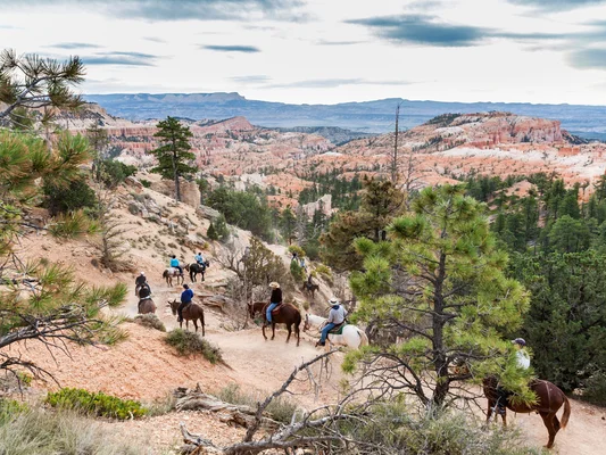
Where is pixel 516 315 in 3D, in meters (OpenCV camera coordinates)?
(3.67, 1.51, 7.30)

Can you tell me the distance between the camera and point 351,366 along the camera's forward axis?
25.4 ft

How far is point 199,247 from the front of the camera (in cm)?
3057

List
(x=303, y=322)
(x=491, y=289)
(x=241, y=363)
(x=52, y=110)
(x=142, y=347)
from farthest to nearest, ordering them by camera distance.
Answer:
(x=303, y=322)
(x=241, y=363)
(x=142, y=347)
(x=491, y=289)
(x=52, y=110)

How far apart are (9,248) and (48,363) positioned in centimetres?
607

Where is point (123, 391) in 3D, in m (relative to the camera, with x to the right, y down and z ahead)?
(-3.74, 3.43, 8.86)

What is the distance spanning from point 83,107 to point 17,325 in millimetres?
2489

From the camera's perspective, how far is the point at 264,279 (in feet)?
71.3

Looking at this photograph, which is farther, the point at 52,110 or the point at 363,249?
the point at 363,249

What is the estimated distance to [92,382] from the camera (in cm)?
879

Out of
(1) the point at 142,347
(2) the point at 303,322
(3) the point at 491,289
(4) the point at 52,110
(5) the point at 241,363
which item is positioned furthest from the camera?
(2) the point at 303,322

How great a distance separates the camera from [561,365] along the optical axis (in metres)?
12.7

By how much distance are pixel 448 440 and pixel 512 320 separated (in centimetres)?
306

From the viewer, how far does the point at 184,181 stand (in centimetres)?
4564

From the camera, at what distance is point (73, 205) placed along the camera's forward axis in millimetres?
22345

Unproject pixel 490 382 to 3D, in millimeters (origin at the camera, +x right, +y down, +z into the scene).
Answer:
(3722, 3080, 8441)

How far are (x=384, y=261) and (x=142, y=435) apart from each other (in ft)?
15.0

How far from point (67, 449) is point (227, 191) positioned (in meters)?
43.9

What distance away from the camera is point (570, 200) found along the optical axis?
60859 mm

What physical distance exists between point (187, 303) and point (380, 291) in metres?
8.46

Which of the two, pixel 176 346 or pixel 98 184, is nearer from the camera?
pixel 176 346

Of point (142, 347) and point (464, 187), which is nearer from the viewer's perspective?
point (464, 187)

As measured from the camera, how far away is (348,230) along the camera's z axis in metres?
19.3
